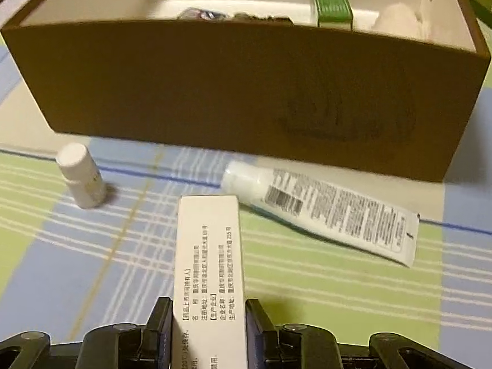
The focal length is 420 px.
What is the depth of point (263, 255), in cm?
27.5
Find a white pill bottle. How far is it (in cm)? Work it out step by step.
Pixel: (83, 174)
Edges: (66, 184), (98, 168)
Size in the image = √((98 - 66)² + (184 - 168)²) = 36 px
True size ≈ 2.7 cm
Distance from the camera = focal length × true size / size in the image = 420 × 2.7 / 36 = 31.5 cm
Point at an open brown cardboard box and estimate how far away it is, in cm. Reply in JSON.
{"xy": [265, 90], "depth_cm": 26.3}
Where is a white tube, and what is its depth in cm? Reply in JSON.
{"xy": [327, 211], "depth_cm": 27.7}
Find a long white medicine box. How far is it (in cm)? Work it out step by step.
Pixel: (209, 270)
Edges: (173, 309), (244, 309)
Size in the image = 244 - 173 = 71 px
True size ≈ 2.2 cm
Distance from the camera = focal length × true size / size in the image = 420 × 2.2 / 71 = 13.0 cm
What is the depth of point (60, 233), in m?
0.308
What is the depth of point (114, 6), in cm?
42.6
